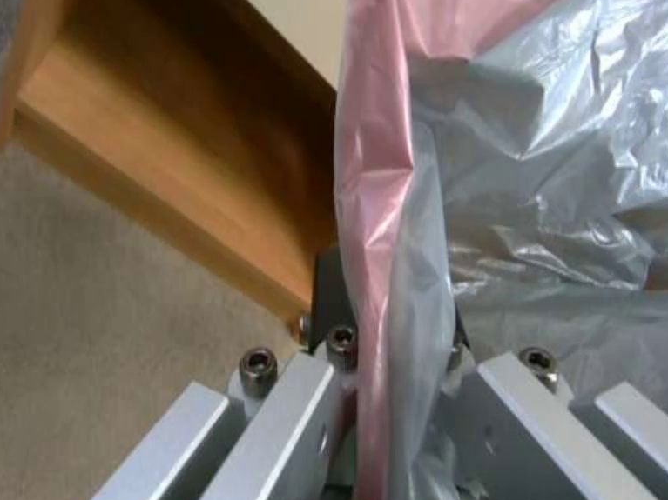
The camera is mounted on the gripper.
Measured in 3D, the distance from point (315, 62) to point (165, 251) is 28.1 centimetres.
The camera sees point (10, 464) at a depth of 35.3 centimetres.
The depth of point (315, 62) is 33.1 centimetres.
